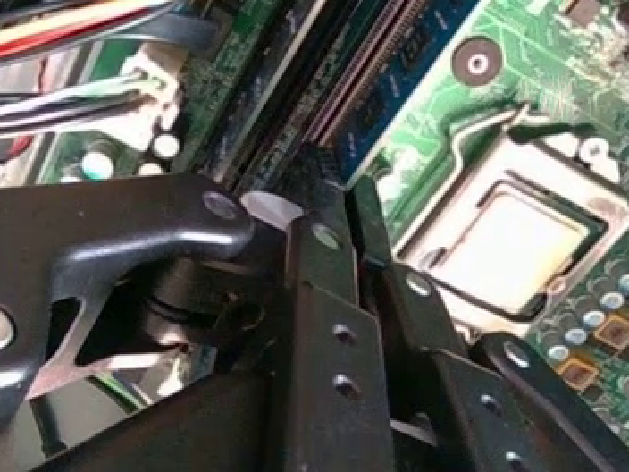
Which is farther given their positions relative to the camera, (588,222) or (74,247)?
(588,222)

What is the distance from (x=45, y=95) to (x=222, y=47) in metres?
0.048

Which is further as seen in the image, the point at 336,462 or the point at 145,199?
the point at 145,199

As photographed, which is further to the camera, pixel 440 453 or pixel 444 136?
pixel 444 136

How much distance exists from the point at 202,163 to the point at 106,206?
0.071 m

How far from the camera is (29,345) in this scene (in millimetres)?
74

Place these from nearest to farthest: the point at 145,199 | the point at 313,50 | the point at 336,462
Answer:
the point at 336,462 < the point at 145,199 < the point at 313,50

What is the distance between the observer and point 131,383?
216 mm

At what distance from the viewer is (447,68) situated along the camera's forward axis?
172 mm

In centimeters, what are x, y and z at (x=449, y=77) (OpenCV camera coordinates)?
(3.2, -3.8, 17.4)

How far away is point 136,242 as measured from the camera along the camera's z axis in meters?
0.101

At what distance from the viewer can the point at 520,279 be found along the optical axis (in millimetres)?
199

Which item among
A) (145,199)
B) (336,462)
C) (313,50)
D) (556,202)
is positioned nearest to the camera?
(336,462)

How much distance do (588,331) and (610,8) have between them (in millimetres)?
92

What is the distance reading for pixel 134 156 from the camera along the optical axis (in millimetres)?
174

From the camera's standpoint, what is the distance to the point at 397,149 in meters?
0.183

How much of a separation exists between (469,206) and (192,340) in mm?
97

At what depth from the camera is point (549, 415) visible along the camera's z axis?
0.112 meters

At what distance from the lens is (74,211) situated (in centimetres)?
9.8

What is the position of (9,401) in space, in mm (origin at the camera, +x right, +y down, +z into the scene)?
(-31, 17, 71)

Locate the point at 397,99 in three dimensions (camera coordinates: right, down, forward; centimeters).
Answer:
(1.8, -3.0, 15.6)

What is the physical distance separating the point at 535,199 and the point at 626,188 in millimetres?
26
